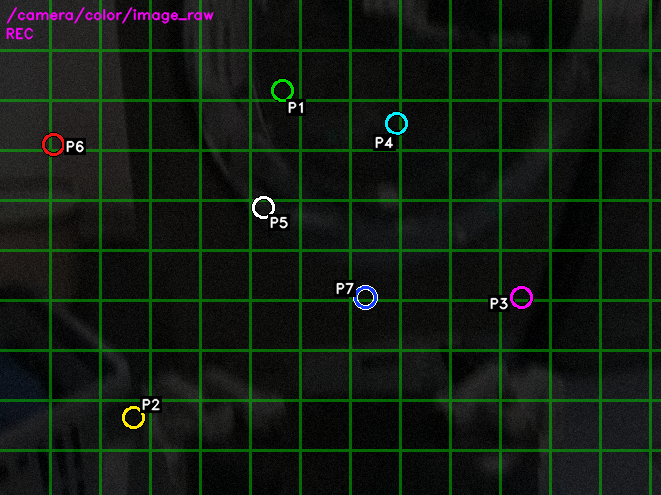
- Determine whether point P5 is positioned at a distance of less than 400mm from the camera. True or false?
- False
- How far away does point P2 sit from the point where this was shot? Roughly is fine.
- 699mm
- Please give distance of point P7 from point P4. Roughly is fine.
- 260mm
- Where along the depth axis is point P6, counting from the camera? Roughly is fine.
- 1196mm
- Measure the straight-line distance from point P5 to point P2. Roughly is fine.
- 418mm
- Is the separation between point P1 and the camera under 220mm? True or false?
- False
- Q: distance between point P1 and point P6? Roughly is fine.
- 961mm
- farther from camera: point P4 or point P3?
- Point P3
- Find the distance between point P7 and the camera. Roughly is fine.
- 681mm
